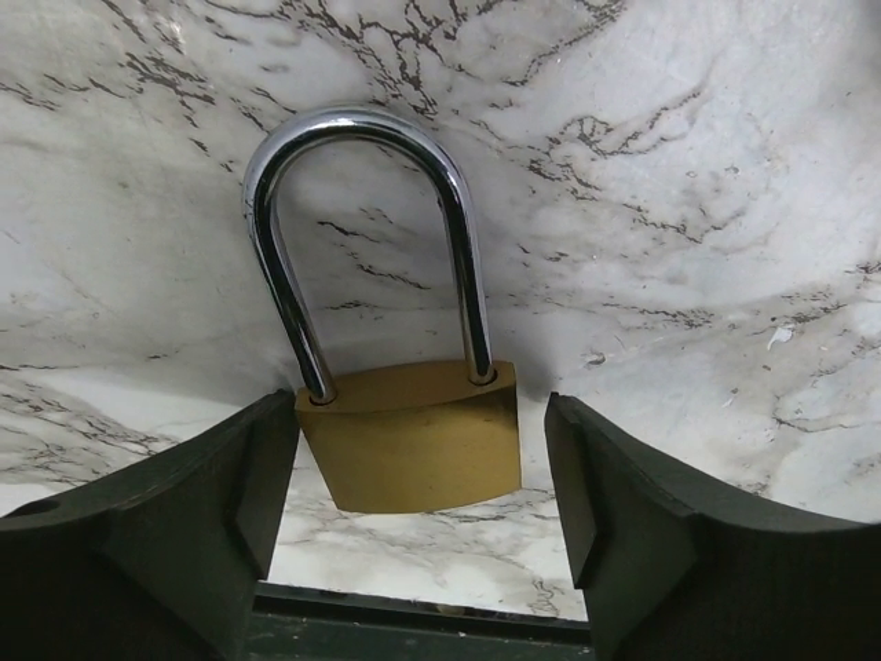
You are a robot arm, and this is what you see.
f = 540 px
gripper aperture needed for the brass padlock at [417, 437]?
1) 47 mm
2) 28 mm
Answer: 1
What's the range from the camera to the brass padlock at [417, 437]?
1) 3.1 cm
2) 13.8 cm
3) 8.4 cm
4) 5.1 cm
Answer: 2
